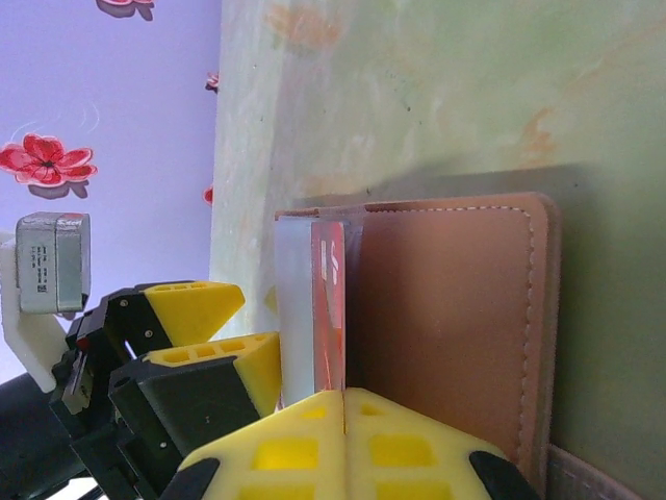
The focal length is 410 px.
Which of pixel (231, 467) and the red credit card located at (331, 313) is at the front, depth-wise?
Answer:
pixel (231, 467)
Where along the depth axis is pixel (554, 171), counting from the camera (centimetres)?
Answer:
7.0
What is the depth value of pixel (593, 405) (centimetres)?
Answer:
6.2
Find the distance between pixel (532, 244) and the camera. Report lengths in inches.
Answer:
2.7
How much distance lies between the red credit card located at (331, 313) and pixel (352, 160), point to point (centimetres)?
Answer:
5.9
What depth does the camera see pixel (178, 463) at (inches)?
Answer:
6.6
